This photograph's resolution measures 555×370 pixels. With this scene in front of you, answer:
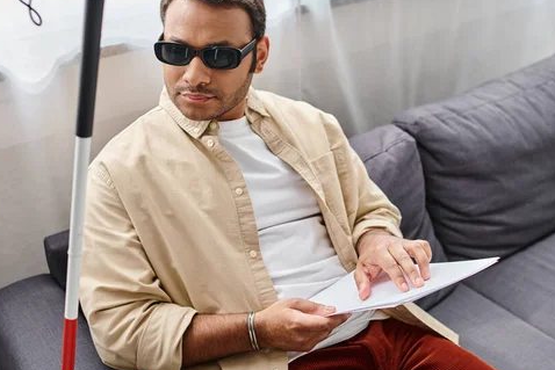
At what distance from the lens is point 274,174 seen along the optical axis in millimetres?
1578

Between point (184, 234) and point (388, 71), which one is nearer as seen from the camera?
point (184, 234)

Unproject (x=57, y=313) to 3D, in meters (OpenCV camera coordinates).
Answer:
(-0.46, 0.27, 1.55)

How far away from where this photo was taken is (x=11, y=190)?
5.54 feet

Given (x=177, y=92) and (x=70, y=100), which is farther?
(x=70, y=100)

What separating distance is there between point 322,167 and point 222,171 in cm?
27

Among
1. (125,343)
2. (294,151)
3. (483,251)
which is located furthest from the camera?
(483,251)

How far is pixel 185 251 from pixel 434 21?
1.40 meters

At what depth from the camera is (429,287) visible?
1.36 m

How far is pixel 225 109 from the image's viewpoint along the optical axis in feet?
4.79

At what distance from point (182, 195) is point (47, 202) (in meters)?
0.48

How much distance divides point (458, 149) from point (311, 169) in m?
0.60

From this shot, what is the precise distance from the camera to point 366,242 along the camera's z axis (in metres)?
1.64

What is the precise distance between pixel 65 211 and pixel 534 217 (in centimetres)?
134

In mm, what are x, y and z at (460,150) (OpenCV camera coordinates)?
(511, -97, 2031)

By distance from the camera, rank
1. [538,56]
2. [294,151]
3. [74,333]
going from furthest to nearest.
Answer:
[538,56]
[294,151]
[74,333]

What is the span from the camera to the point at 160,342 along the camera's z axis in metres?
1.35

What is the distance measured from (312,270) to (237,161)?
0.28m

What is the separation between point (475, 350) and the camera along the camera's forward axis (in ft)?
5.79

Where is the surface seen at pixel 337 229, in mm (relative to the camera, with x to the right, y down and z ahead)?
(131, 97, 1604)

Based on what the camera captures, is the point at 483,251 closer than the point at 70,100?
No

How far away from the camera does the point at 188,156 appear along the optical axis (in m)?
1.47

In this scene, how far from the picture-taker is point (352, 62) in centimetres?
224
